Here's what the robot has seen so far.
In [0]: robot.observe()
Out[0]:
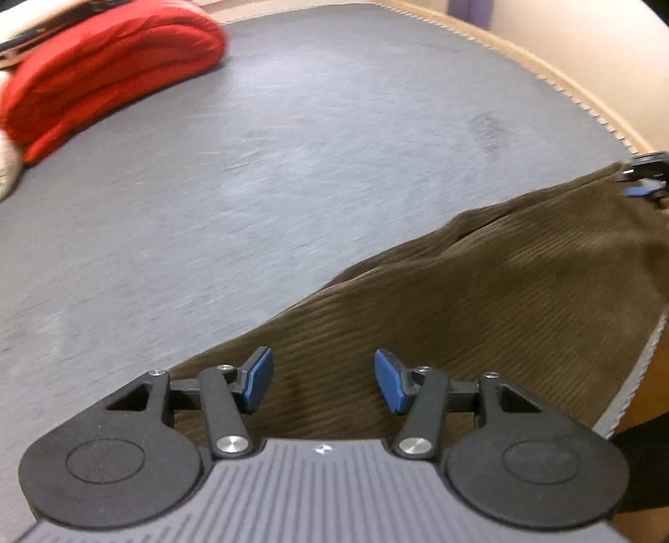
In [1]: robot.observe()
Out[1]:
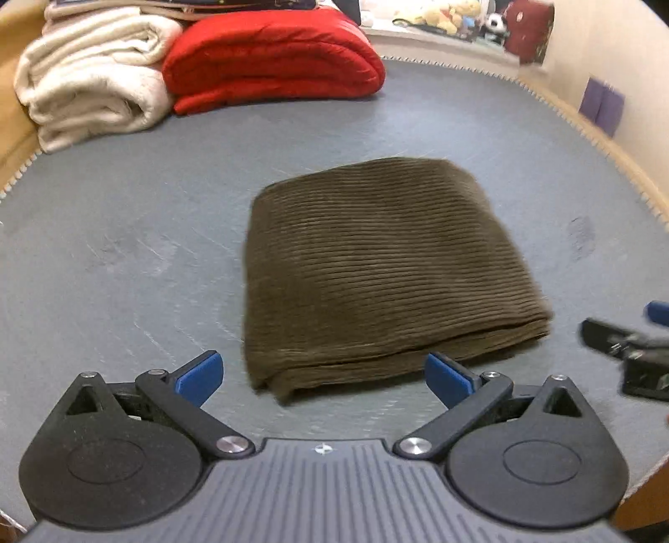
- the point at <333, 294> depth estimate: 30.9cm
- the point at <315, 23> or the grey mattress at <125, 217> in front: the grey mattress at <125, 217>
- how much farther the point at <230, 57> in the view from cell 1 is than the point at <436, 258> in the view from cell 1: 29.8cm
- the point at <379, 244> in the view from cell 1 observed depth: 33.9cm
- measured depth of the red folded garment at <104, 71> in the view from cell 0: 43.9cm
